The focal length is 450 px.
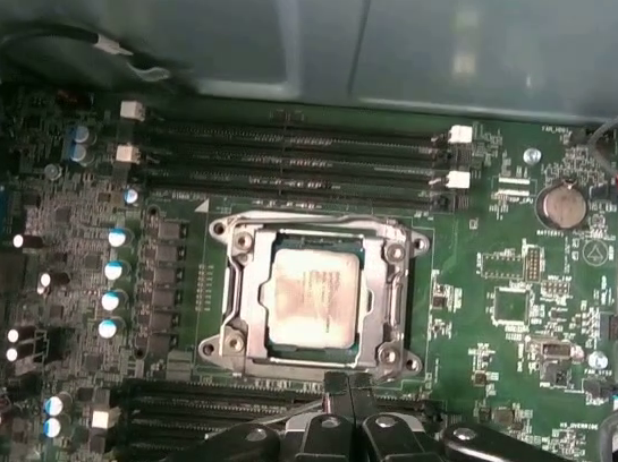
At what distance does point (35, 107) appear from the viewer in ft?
0.710

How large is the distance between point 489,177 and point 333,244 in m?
0.081

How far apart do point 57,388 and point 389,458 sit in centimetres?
17.8

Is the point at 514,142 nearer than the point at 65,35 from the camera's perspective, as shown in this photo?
No

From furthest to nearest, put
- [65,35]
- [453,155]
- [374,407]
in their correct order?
1. [453,155]
2. [65,35]
3. [374,407]

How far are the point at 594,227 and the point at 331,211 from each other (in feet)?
0.414

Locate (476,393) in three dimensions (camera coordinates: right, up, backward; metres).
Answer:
(0.078, -0.075, -0.208)

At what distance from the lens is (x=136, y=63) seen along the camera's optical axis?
19.1cm

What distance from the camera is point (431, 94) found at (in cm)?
19.6

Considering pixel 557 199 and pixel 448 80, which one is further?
pixel 557 199

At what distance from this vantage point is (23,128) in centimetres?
21.6

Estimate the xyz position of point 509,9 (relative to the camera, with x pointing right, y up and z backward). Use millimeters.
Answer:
(58, 64, -126)

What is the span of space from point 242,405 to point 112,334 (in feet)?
0.217

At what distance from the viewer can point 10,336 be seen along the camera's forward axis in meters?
0.200

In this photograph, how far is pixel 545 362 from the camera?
8.18 inches

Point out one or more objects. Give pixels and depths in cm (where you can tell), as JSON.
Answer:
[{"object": "cpu cover", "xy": [252, 310], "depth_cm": 20.4}, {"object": "thin wire lever", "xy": [301, 219]}, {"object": "coin battery", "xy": [560, 204], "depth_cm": 20.5}]

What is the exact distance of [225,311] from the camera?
20.6 cm

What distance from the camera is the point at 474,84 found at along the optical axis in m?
0.181
